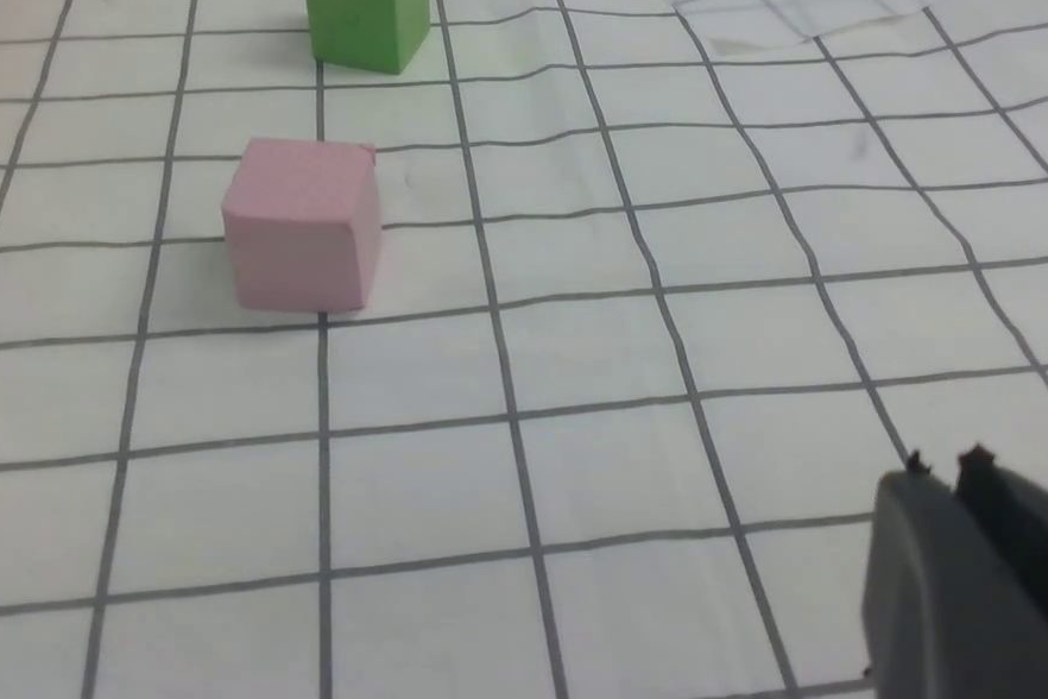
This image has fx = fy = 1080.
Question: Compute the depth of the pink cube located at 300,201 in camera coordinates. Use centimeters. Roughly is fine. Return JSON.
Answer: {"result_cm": 29}

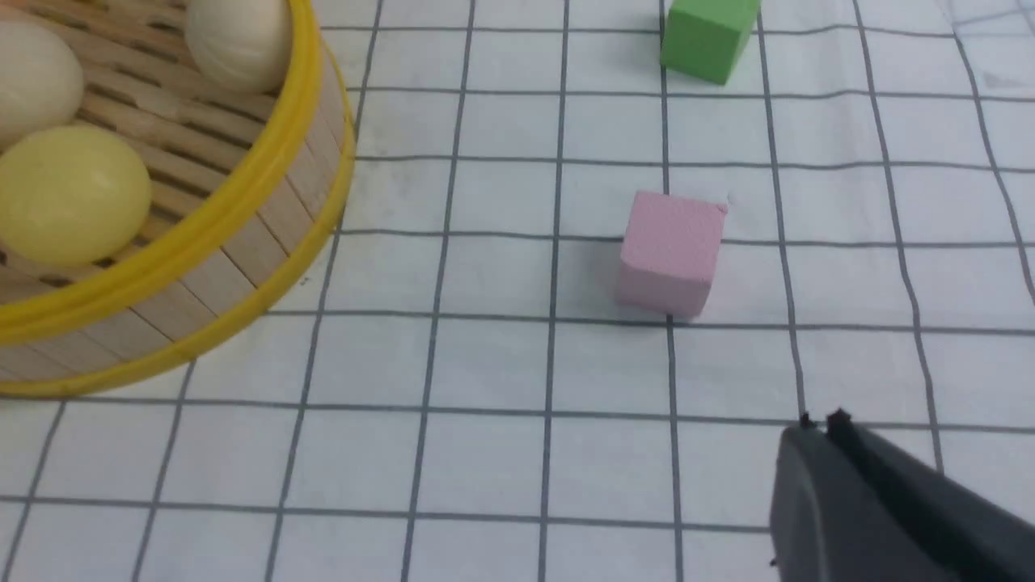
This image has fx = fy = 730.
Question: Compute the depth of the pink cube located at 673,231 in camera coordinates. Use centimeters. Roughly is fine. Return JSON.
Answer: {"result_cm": 28}

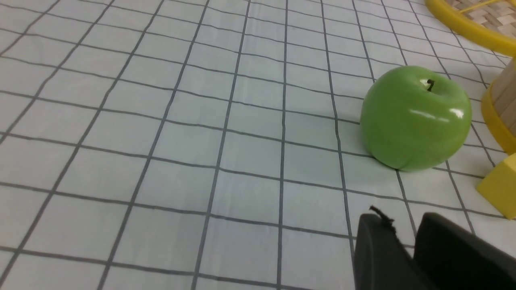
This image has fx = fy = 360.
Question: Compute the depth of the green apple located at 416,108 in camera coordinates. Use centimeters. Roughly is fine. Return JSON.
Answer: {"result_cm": 26}

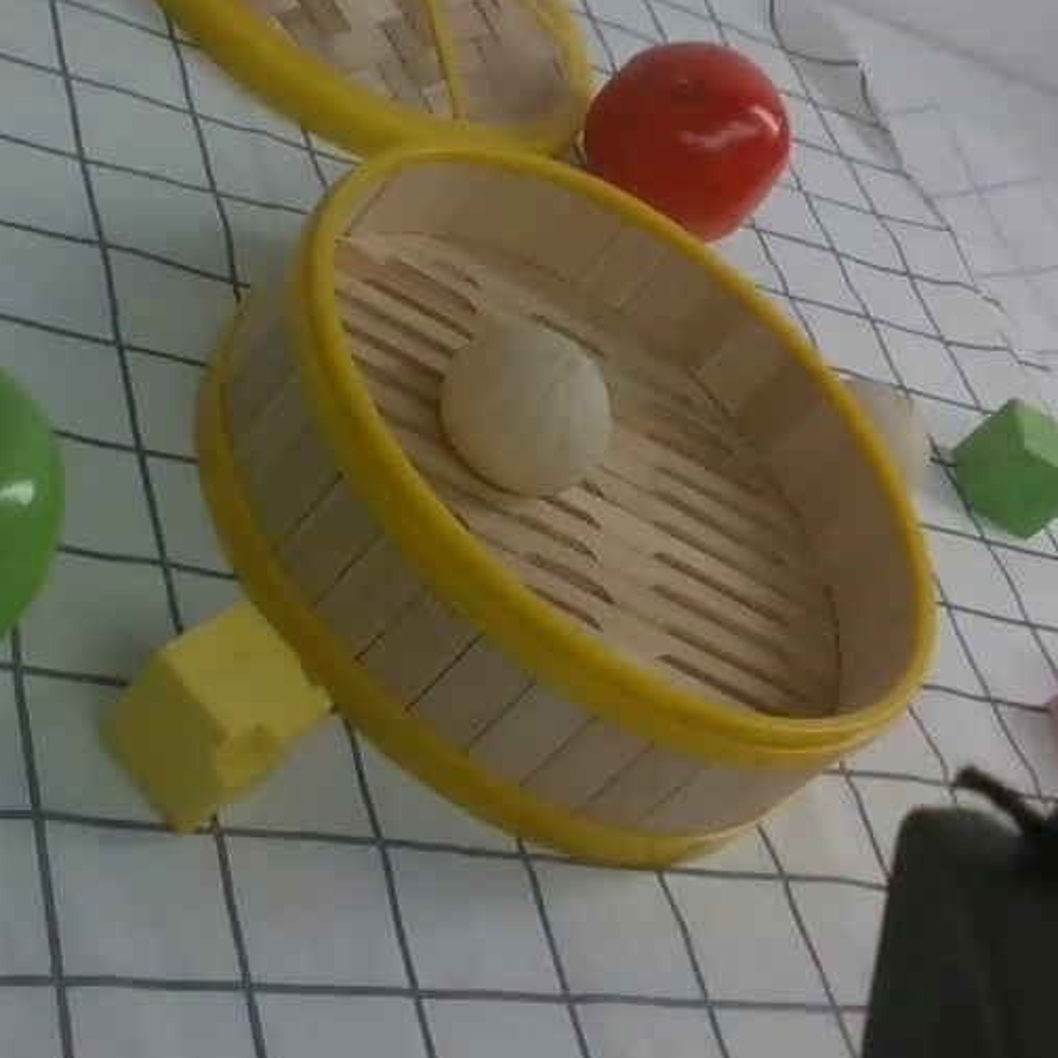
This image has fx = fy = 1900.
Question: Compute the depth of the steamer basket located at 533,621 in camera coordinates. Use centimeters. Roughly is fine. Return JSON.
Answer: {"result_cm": 46}

